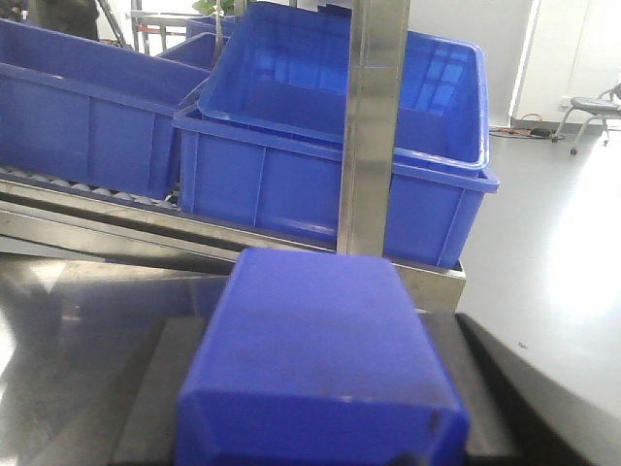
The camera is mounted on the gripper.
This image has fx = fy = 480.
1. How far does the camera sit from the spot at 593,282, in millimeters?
2035 mm.
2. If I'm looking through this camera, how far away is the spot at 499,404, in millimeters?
85 mm.
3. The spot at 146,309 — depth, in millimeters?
592 mm.
